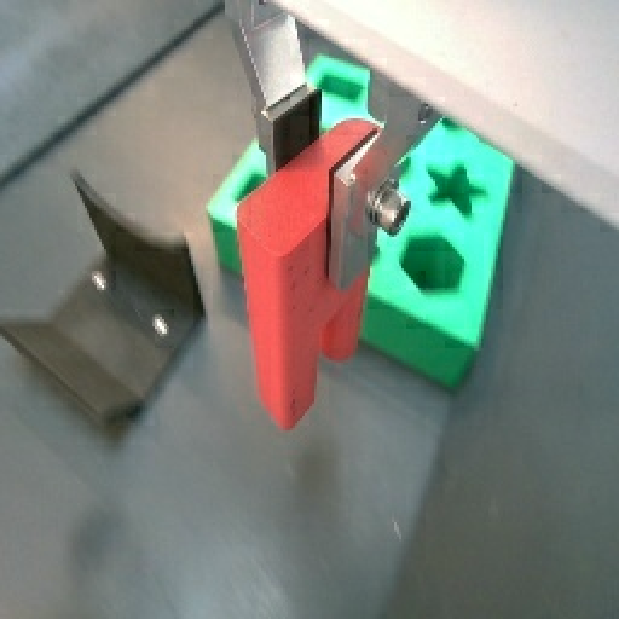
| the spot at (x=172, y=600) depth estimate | 23.6cm |
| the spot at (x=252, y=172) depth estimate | 35.0cm |
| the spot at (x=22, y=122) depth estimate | 43.3cm |
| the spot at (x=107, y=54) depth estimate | 49.7cm |
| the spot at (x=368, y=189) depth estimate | 11.3cm |
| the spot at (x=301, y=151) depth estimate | 14.0cm |
